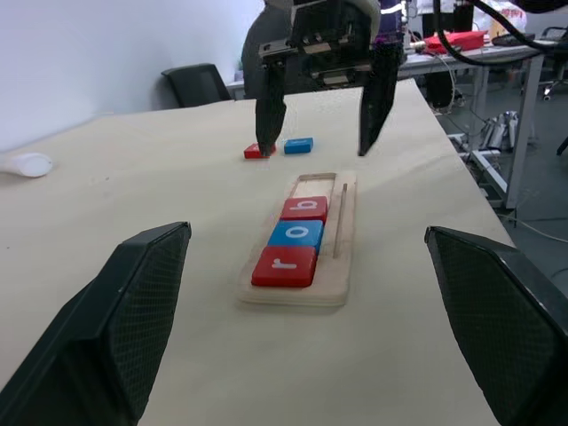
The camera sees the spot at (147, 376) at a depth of 2.7 inches.
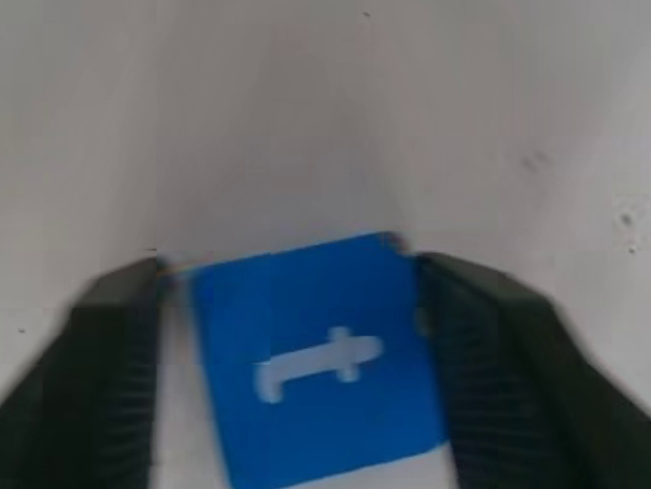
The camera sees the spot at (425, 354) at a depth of 3.9 inches.
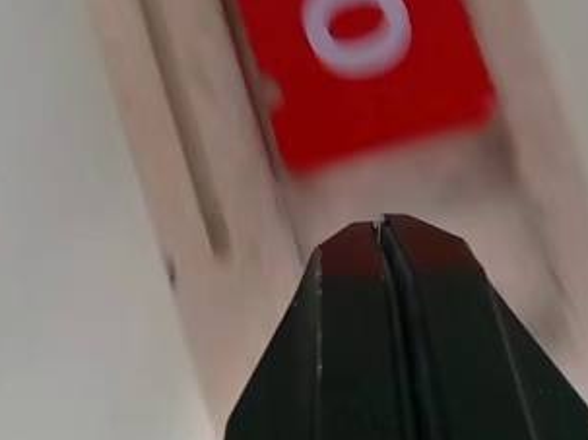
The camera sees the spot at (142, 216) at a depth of 4.7 inches.
